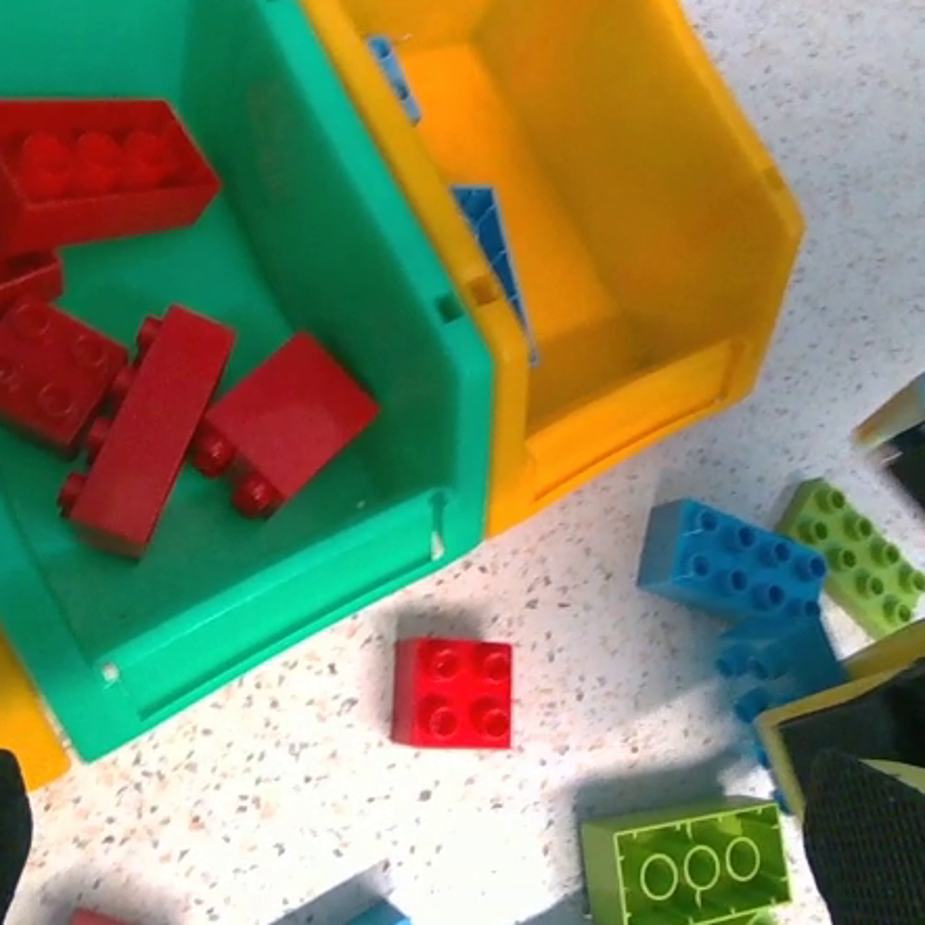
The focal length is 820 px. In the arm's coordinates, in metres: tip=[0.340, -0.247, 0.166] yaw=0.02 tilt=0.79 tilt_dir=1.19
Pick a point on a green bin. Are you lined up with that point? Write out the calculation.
Green bin: pixel (459, 448)
Where the gripper would land if lowered vertically: (224, 740)
Offset right in the image ≈ 0.045 m
Offset up in the image ≈ 0.073 m
Image right, in the arm's axes = (cos(yaw), sin(yaw)) = (cos(0.02), sin(0.02)) = (1.000, 0.020)
Image up, in the arm's axes = (-sin(yaw), cos(yaw)) = (-0.020, 1.000)
Move = offset right × image right + offset up × image up = 0.045 × (1.000, 0.020) + 0.073 × (-0.020, 1.000) = (0.044, 0.074) m
New position = tip + move = (0.340, -0.247) + (0.044, 0.074) = (0.384, -0.173) m
Length of the move = √(0.044² + 0.074²) = 0.086 m
Lined up (within 0.02 m)? 0.086 ≥ 0.02, so no
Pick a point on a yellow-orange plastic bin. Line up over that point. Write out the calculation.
Yellow-orange plastic bin: pixel (710, 210)
Where the gripper would land if lowered vertically: (224, 740)
Offset right in the image ≈ 0.133 m
Offset up in the image ≈ 0.163 m
Image right, in the arm's axes = (cos(yaw), sin(yaw)) = (cos(0.02), sin(0.02)) = (1.000, 0.020)
Image up, in the arm's axes = (-sin(yaw), cos(yaw)) = (-0.020, 1.000)
Move = offset right × image right + offset up × image up = 0.133 × (1.000, 0.020) + 0.163 × (-0.020, 1.000) = (0.130, 0.166) m
New position = tip + move = (0.340, -0.247) + (0.130, 0.166) = (0.470, -0.081) m
Length of the move = √(0.130² + 0.166²) = 0.211 m
Lined up before moving (within 0.02 m)? 0.211 ≥ 0.02, so no
